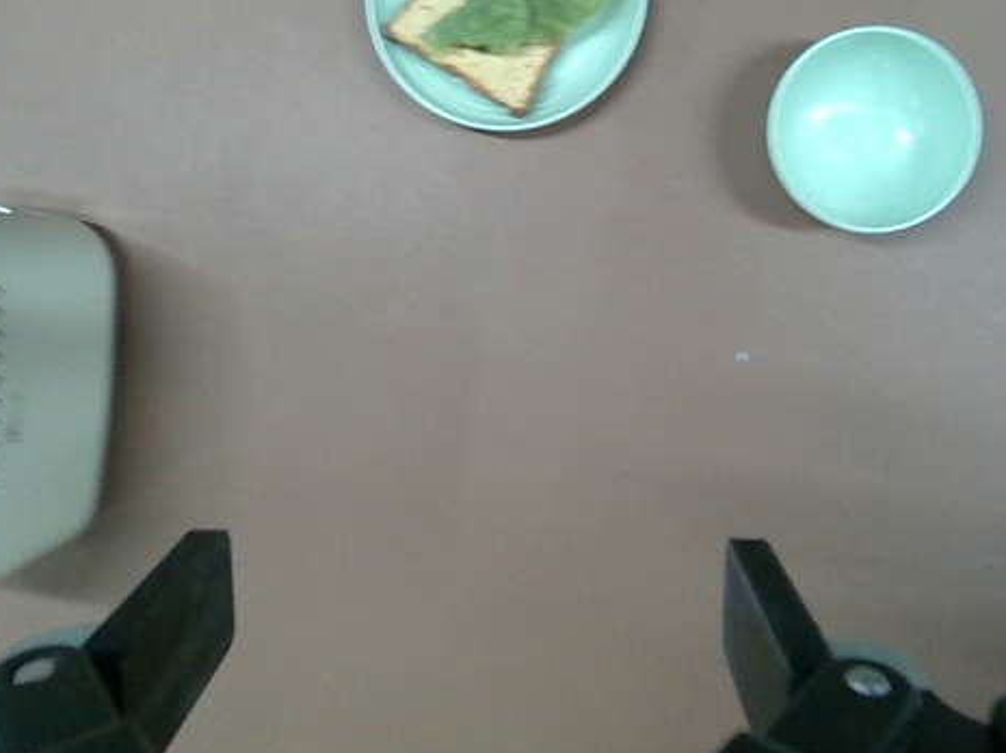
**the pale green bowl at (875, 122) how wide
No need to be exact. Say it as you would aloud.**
Fourteen centimetres

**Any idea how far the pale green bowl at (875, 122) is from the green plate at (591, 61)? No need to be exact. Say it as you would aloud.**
Twenty centimetres

